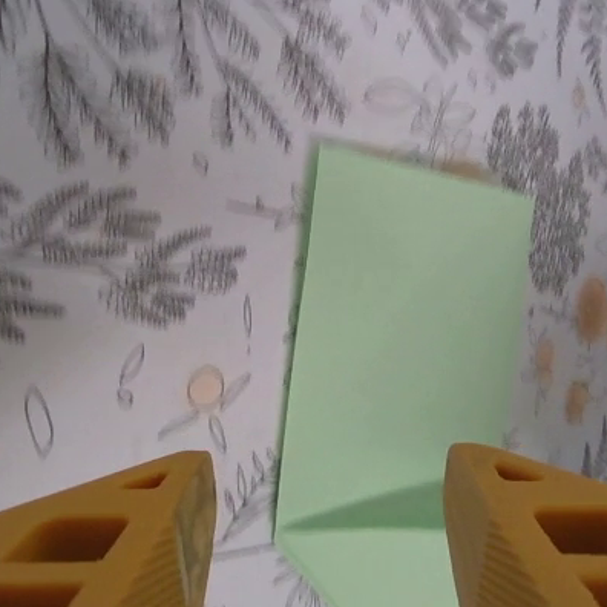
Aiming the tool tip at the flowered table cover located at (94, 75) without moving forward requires 4.4 centimeters left and 5.3 centimeters up.
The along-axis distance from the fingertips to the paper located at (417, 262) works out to 9.1 centimeters.
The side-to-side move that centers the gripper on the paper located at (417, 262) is 2.7 centimeters right.
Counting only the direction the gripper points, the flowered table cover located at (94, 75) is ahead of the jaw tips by 4.5 centimeters.
